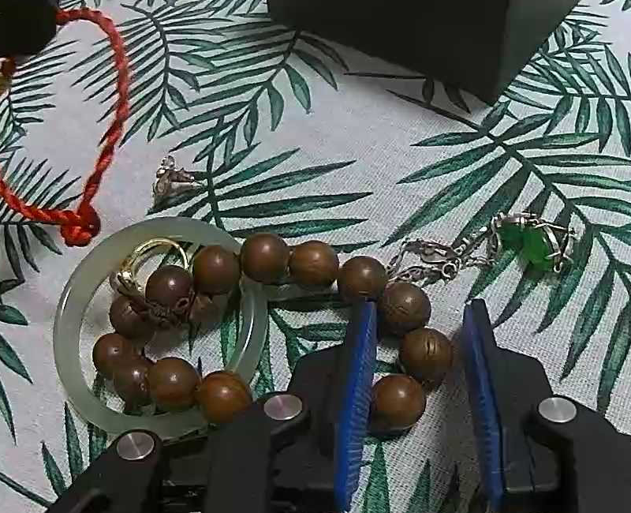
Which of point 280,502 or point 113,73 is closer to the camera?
point 280,502

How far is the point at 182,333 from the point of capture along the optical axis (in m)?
0.140

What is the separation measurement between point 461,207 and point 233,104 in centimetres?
10.5

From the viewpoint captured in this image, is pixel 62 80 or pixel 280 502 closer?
pixel 280 502

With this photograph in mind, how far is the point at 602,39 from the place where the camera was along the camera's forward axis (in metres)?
0.190

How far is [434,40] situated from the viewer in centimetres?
16.9

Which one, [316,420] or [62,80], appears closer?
[316,420]

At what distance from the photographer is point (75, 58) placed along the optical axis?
243 mm

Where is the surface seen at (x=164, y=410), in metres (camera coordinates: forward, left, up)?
(0.117, 0.040, -0.039)

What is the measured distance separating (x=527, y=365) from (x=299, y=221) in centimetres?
8.7

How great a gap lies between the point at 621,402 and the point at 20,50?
0.628 ft

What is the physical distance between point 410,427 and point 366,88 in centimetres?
13.2

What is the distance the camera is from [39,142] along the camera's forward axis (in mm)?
204

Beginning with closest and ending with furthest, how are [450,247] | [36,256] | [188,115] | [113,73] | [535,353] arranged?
[535,353] < [450,247] < [36,256] < [188,115] < [113,73]

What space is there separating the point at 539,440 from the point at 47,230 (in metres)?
0.179

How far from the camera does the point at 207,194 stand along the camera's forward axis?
0.168 meters

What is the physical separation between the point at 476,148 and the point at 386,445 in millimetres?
106

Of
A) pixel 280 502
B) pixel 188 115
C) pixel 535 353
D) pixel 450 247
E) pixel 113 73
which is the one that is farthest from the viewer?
pixel 113 73

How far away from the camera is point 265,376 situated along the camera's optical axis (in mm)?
130

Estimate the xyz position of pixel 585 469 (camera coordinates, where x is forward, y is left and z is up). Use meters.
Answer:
(0.061, -0.039, -0.034)

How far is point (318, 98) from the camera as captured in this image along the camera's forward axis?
0.617 feet

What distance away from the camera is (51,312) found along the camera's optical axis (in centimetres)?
15.1

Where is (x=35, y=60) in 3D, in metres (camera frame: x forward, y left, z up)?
(0.253, 0.185, 0.113)
